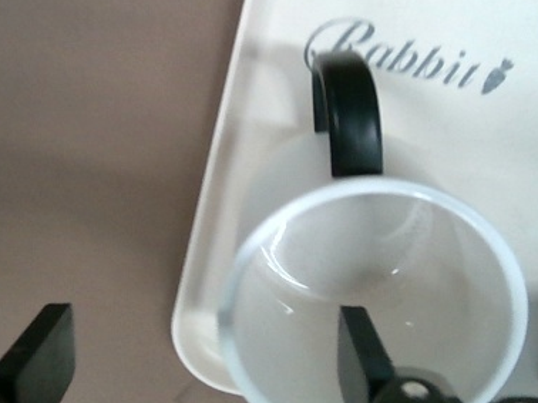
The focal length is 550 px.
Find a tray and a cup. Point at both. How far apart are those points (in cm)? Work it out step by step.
Tray: at (534, 86), depth: about 23.2 cm
Cup: at (335, 235), depth: about 25.2 cm
Gap across the image: about 10.5 cm
Depth gap = 25.2 - 23.2 = 2.0 cm
Total distance = sqrt(gap across the image^2 + depth gap^2) = sqrt(10.5^2 + 2.0^2) = 10.7 cm
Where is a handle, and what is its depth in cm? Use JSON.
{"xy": [346, 111], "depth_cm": 16.5}
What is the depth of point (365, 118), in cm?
16.4
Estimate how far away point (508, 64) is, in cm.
23.0
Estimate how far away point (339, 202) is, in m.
0.248
